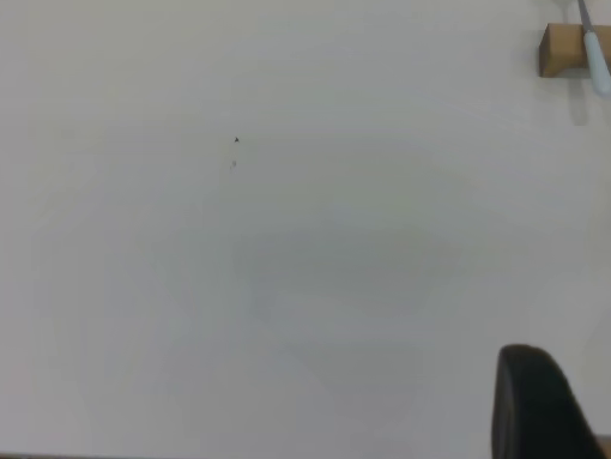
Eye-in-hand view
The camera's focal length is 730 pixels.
Which is nearer to us in this shot, point <278, 333> or point <28, 114>? Return JSON.
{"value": "point <278, 333>"}
How far is point <417, 4> from where the picture was taken? Answer in inches. A rough figure will do. Return JSON.
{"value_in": 24}
Find the distance between point <391, 109> and the camera. Answer in inches. A rough figure will do. Return JSON.
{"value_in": 22}
How far would I have to move to get from point <28, 114> to point <246, 173> in a straight line? Answer in inches. A rough figure will do. Return JSON.
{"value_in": 7}
Report the depth value at point <246, 173>. Answer in inches. A rough figure will do. Return JSON.
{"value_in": 22}
What distance separates point <52, 404> from the camera? Answer in inches. A rough figure will do. Return JSON.
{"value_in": 19}
